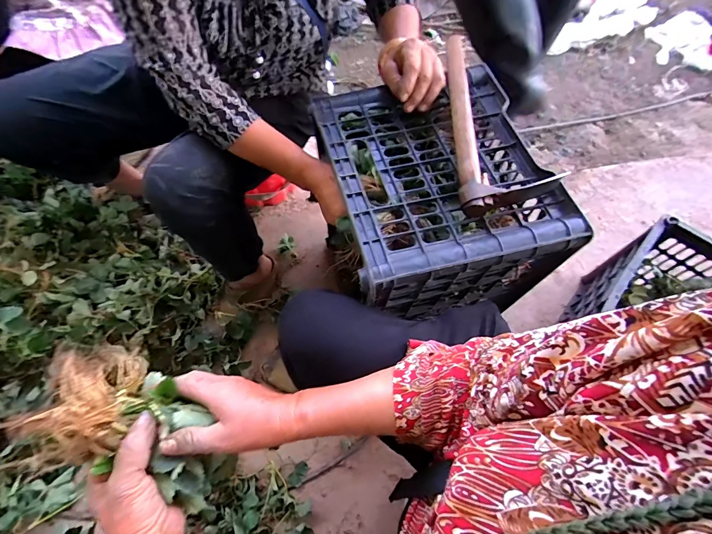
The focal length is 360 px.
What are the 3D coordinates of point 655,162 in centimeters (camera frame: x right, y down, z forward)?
(92.2, -32.2, 110.7)

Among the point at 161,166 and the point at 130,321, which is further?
the point at 130,321

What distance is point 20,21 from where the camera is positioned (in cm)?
70.9

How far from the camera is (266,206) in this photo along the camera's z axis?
1.040 m

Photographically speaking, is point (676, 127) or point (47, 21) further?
point (676, 127)

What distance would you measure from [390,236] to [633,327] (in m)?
0.282

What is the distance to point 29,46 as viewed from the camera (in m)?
0.687

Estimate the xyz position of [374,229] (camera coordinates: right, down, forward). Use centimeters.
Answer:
(2.3, -4.7, 44.5)

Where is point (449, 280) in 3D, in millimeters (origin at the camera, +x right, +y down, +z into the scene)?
(126, 18, 485)

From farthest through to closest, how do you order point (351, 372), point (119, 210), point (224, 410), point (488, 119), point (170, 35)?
point (119, 210) → point (488, 119) → point (170, 35) → point (351, 372) → point (224, 410)

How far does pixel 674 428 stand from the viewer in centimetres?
15.5

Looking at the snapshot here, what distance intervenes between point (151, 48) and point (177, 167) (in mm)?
149

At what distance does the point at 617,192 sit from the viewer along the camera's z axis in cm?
106.2

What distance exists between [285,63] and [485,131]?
1.142 feet

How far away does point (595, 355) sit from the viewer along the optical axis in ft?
0.652

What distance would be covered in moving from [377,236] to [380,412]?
200 millimetres

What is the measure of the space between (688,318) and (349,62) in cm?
145.1

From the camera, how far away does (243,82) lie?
2.017ft

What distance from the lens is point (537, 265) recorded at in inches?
20.03

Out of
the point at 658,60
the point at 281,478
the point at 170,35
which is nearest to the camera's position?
the point at 170,35

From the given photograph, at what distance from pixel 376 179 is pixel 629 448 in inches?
15.36

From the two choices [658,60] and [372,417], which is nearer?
[372,417]

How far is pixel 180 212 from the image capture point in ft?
1.700
